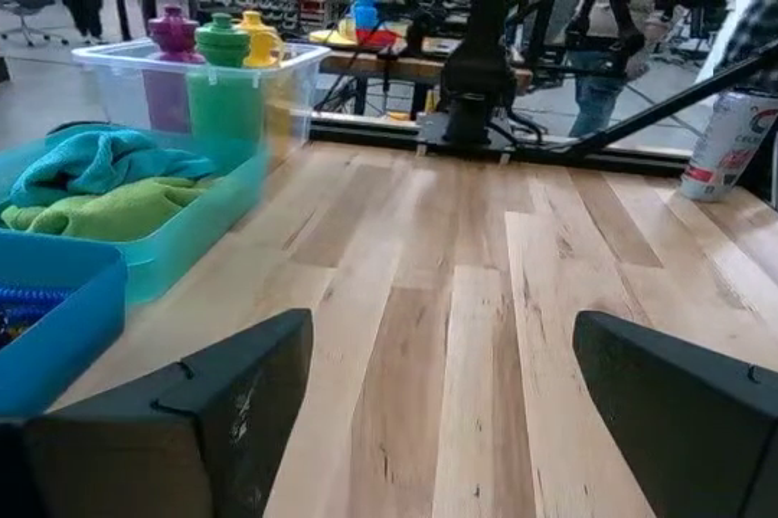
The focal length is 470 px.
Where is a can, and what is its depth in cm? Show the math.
Position in the image: (747, 108)
Edges: (705, 131), (753, 155)
Size in pixels = √((753 - 705)² + (155 - 131)²) = 54 px
Actual size ≈ 7.6 cm
Distance = focal length × actual size / size in pixels = 470 × 7.6 / 54 = 66.1 cm
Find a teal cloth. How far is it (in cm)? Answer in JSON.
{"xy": [104, 158], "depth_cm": 44.7}
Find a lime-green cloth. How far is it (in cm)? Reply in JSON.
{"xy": [117, 216], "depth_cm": 40.1}
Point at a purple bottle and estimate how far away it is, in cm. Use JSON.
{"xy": [170, 29], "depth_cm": 57.7}
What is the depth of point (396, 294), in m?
0.417
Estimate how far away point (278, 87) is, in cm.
58.5
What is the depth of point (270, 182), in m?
0.596
